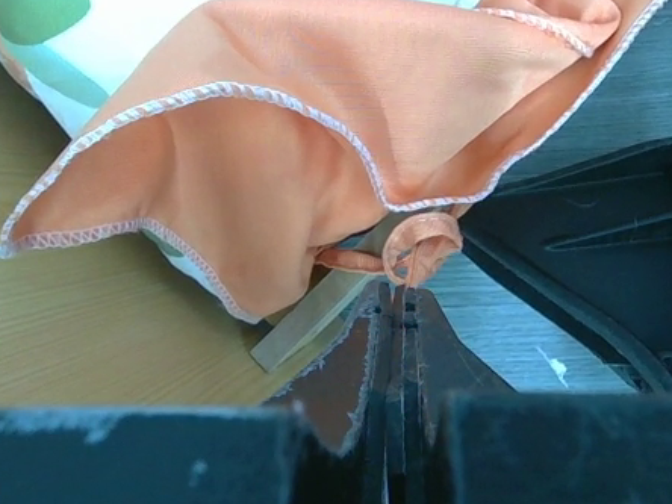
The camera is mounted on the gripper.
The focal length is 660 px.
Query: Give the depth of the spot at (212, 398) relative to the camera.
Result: Its depth is about 0.187 metres.
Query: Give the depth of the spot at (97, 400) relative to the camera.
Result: Its depth is about 0.154 metres.
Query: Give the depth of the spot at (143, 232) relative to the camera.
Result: Its depth is about 0.231 metres.
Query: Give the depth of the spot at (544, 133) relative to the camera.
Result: Its depth is about 0.170 metres.
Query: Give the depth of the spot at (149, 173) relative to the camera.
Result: Its depth is about 0.169 metres.
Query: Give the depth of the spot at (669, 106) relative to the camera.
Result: Its depth is about 0.274 metres.
